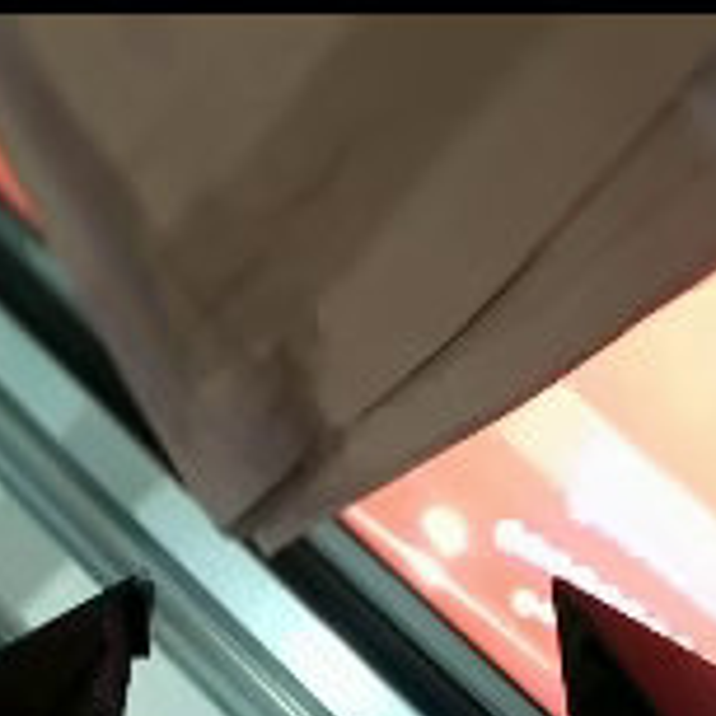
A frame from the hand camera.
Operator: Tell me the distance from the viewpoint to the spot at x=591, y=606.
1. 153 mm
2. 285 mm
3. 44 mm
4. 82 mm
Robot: 1
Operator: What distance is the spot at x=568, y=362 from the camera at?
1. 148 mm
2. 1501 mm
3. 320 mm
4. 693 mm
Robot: 3
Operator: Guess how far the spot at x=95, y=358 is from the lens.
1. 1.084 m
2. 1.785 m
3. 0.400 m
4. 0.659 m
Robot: 3
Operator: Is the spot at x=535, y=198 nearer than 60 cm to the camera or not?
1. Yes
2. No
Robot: 1
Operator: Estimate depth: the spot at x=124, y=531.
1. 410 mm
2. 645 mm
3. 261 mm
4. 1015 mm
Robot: 1
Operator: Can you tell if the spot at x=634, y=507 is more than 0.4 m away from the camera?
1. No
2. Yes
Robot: 1
